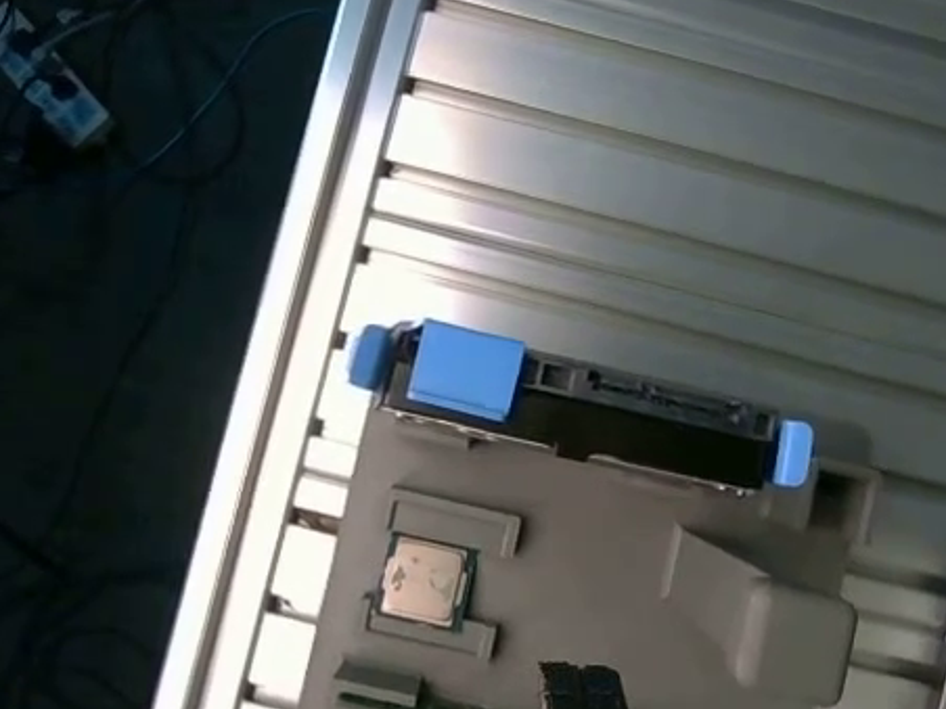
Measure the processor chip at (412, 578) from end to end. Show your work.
True size: about 3.5 cm
Endpoints: (383, 572), (465, 590)
Size in the image = sqrt((465 - 383)^2 + (590 - 572)^2) = 84 px
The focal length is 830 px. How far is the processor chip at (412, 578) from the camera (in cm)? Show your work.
Depth = focal length * true size / size in the image = 830 * 3.5 / 84 = 34.6 cm
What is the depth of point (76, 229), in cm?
118.1
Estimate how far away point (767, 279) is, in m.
0.371
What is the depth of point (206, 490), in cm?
117.2
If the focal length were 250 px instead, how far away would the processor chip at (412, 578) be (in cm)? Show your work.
Depth = focal length * true size / size in the image = 250 * 3.5 / 84 = 10.4 cm
